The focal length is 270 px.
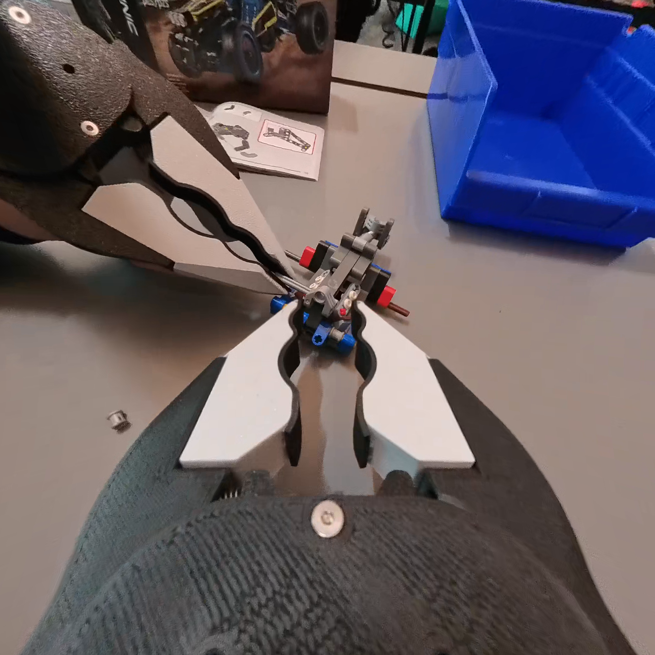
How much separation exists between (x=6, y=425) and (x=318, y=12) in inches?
16.25

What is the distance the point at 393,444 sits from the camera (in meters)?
0.07

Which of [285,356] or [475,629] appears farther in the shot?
[285,356]

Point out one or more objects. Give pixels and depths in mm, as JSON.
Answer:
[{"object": "axle", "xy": [290, 281], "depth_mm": 167}, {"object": "picture box", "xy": [248, 53], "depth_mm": 293}, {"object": "connector", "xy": [320, 296], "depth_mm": 157}]

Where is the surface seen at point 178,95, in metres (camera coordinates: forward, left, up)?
(0.136, 0.074, 0.115)

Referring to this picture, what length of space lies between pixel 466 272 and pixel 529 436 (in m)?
0.13

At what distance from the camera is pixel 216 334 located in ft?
0.60

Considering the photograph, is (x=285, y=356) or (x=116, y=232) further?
(x=116, y=232)

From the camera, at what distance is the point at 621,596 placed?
0.13 metres

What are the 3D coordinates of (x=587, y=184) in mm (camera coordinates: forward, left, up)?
(317, -299, 165)

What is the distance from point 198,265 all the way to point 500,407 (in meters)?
0.20

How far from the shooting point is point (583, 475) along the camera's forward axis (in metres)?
0.16

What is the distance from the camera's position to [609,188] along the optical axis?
298mm

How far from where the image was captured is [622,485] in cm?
15.8

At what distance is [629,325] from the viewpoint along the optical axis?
219 mm

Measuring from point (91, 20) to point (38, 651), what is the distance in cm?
47.1

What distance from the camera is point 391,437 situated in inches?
2.66

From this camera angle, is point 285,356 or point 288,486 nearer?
point 285,356
